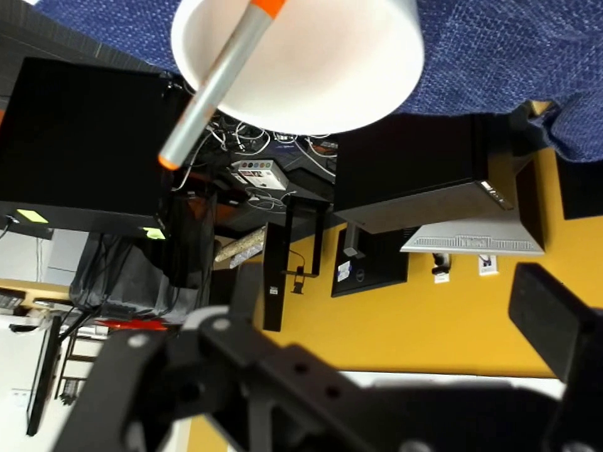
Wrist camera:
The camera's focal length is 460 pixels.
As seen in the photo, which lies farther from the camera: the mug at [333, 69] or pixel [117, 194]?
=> Pixel [117, 194], I'd say.
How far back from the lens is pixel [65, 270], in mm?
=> 3211 mm, roughly.
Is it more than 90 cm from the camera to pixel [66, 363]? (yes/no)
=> Yes
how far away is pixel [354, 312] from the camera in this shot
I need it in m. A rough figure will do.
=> I'd estimate 2.25 m.
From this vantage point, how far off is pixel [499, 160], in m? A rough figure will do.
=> Roughly 1.25 m.
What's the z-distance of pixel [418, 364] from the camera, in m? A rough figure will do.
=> Its depth is about 1.86 m.
